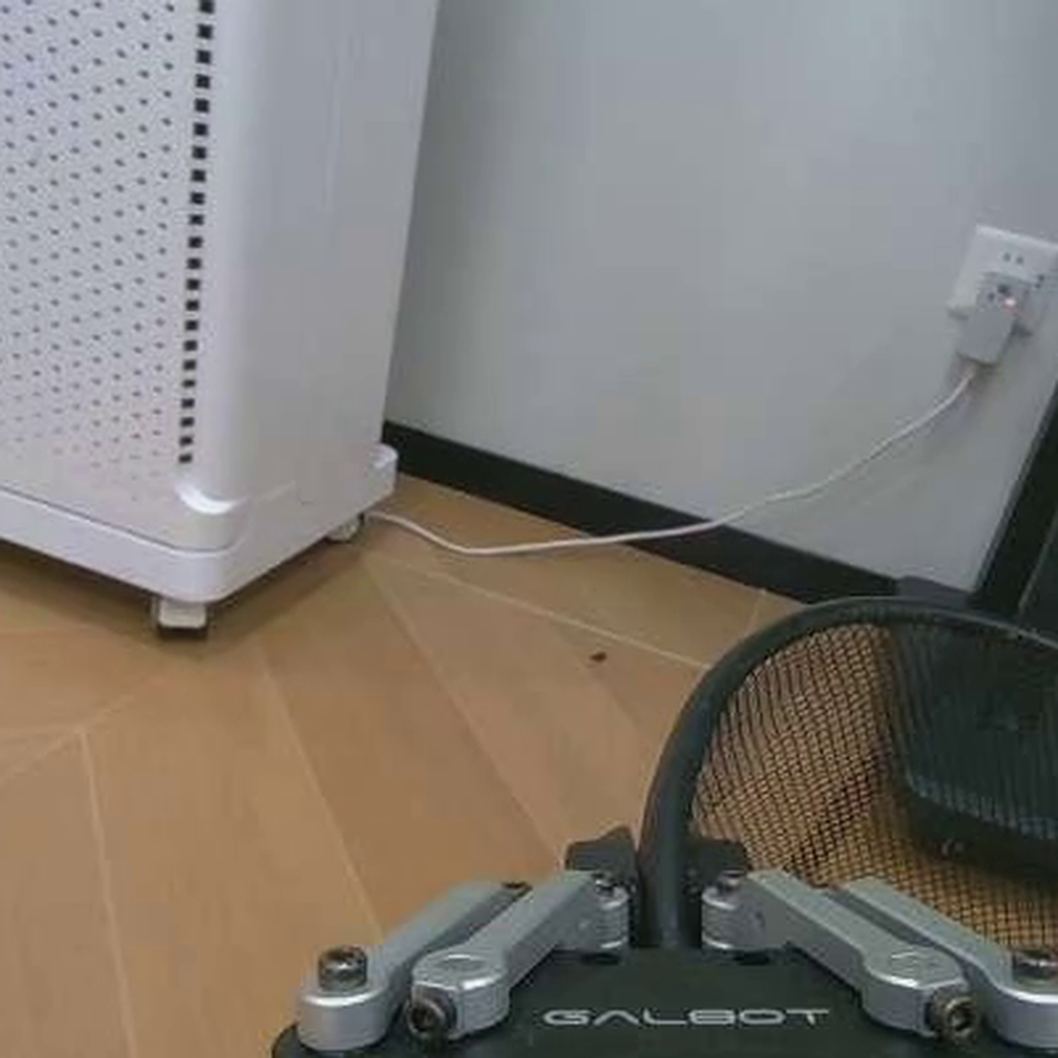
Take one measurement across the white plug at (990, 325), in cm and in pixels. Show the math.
True span ≈ 8.5 cm
Edges: (977, 359), (1012, 274)
Apparent span = √((1012 − 977)² + (359 − 274)²) = 92 px
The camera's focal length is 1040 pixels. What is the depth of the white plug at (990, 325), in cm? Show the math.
Distance = focal length × true span / apparent span = 1040 × 8.5 / 92 = 96.1 cm
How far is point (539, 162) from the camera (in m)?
1.108
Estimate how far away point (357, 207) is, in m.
0.821
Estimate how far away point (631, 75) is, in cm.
104.9
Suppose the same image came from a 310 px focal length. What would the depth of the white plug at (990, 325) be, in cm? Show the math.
Distance = focal length × true span / apparent span = 310 × 8.5 / 92 = 28.6 cm
